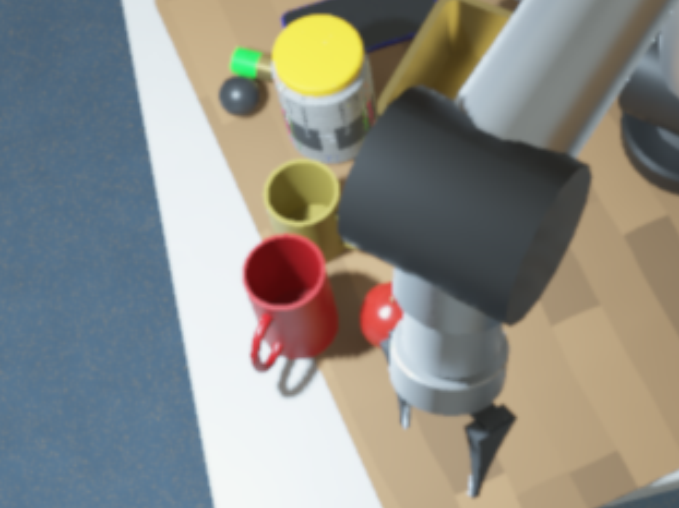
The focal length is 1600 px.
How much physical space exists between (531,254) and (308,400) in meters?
0.521

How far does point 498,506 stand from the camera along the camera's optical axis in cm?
133.2

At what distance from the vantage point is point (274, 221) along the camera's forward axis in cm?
139.2

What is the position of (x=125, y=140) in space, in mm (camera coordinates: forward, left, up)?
(2641, 347, 185)

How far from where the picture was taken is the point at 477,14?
1459 millimetres

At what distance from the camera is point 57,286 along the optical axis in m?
2.536

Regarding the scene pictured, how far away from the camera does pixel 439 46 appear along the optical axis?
1.490 metres

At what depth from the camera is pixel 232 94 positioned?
4.901 ft

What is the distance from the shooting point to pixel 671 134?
1.411 metres

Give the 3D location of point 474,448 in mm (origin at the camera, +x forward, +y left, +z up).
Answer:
(1049, -89, -127)

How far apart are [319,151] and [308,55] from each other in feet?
0.358

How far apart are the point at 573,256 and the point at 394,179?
536mm

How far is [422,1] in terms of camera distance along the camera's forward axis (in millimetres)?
1553
